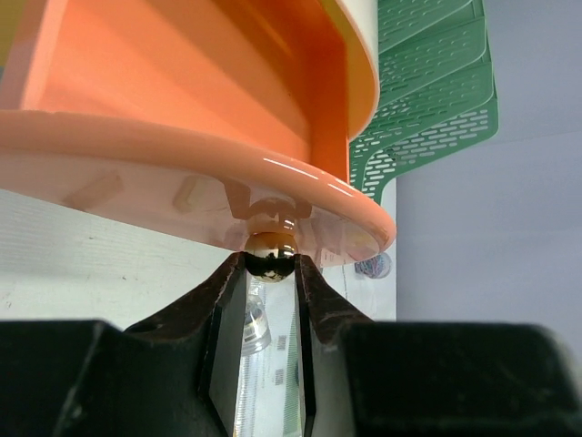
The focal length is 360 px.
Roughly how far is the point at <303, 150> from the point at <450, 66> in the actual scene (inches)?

14.3 inches

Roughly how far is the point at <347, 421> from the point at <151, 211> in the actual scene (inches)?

4.0 inches

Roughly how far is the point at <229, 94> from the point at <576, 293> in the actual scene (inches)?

36.4 inches

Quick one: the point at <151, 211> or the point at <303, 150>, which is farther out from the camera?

The point at <303, 150>

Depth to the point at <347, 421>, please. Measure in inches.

1.8 inches

